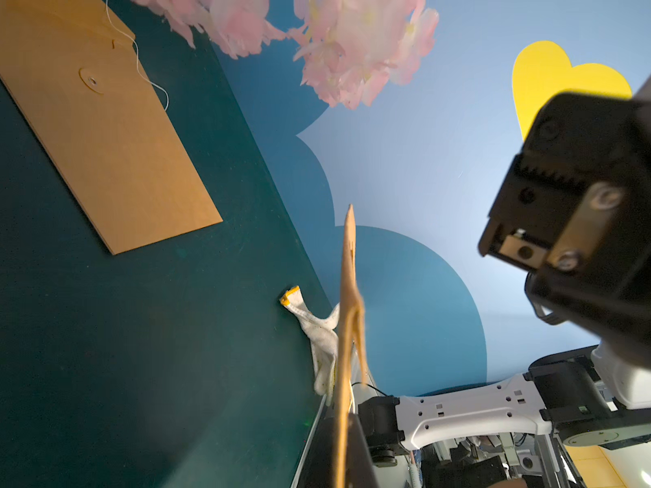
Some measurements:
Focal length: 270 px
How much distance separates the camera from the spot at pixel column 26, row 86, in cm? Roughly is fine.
about 26 centimeters
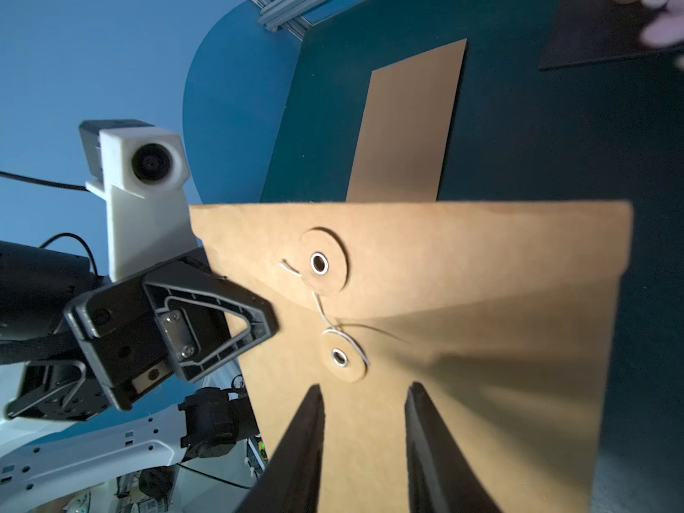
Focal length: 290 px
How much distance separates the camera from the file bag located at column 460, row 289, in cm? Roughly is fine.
about 8 centimeters
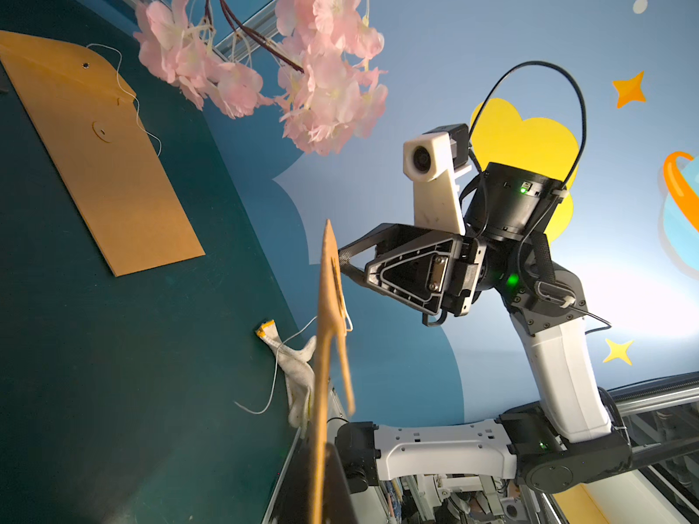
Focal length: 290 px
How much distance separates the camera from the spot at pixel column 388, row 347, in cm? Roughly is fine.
about 75 centimeters
